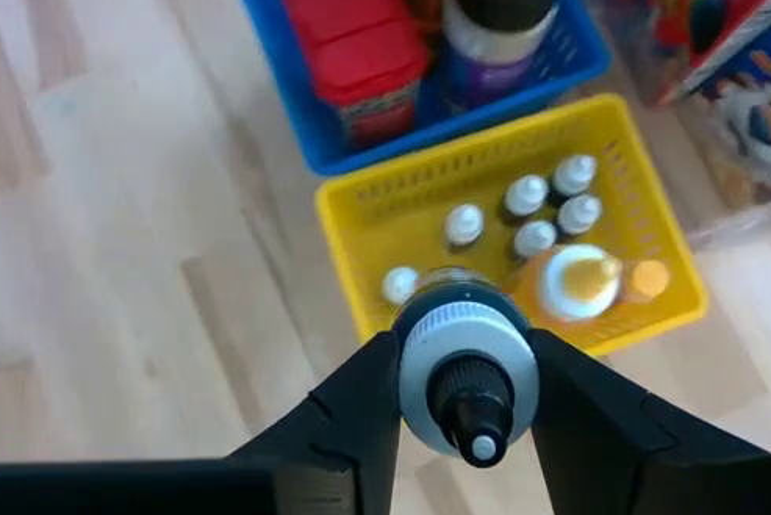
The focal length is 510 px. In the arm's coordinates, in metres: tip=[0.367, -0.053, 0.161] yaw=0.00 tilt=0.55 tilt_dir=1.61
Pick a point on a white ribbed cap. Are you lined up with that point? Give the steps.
White ribbed cap: at (526, 196)
Spot straight below the gripper: (473, 358)
Gap right in the image ≈ 0.036 m
Gap up in the image ≈ 0.081 m
Image right, in the arm's axes = (cos(yaw), sin(yaw)) = (cos(0.00), sin(0.00)) = (1.000, 0.000)
Image up, in the arm's axes = (-sin(yaw), cos(yaw)) = (0.000, 1.000)
Move = gap right * image right + gap up * image up = 0.036 * (1.000, 0.000) + 0.081 * (0.000, 1.000) = (0.036, 0.081) m
New position = tip + move = (0.367, -0.053) + (0.036, 0.081) = (0.403, 0.028) m
Distance to move = sqrt(0.036^2 + 0.081^2) = 0.089 m
Lined up (within 0.02 m)? 0.089 >= 0.02, so no
